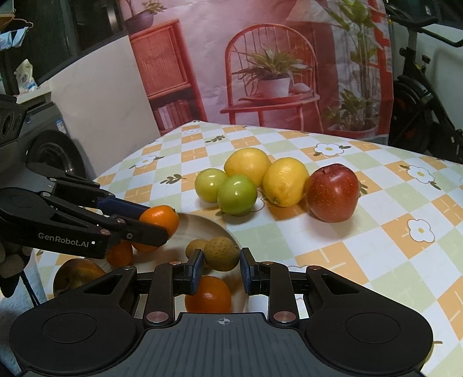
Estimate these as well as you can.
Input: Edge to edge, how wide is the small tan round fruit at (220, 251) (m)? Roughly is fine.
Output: Maybe 0.03 m.
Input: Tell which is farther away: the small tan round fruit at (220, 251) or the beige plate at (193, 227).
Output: The beige plate is farther.
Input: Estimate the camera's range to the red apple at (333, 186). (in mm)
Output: Looks like 187 mm.
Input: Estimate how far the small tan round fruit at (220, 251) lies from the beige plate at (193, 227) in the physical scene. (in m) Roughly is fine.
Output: Somewhere around 0.10 m.
